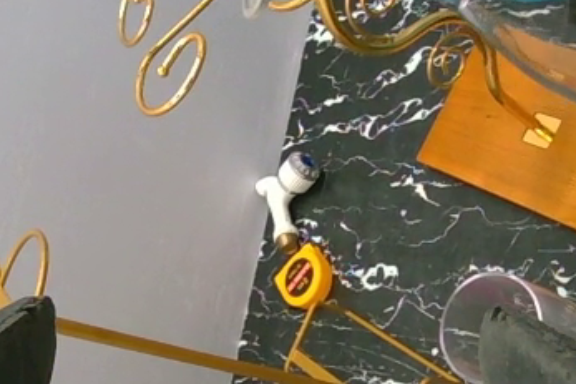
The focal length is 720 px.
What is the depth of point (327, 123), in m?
0.785
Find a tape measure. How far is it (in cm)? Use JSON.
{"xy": [306, 271], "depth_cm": 71.8}
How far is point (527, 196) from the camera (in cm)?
55.5
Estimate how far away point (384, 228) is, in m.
0.681
